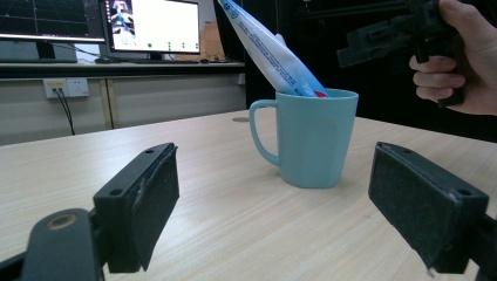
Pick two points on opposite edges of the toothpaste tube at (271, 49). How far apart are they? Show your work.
True size ~ 3.7 cm
Endpoints: (256, 63), (281, 41)
Size in pixels = sqrt((281 - 256)**2 + (63 - 41)**2) = 33 px
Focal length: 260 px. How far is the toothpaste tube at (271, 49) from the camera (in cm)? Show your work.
Depth = focal length * true size / size in pixels = 260 * 3.7 / 33 = 29.2 cm
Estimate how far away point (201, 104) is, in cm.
173.6
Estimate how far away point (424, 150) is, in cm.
40.6
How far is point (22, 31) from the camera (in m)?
1.333
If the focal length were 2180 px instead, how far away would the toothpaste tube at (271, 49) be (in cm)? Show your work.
Depth = focal length * true size / size in pixels = 2180 * 3.7 / 33 = 244.4 cm
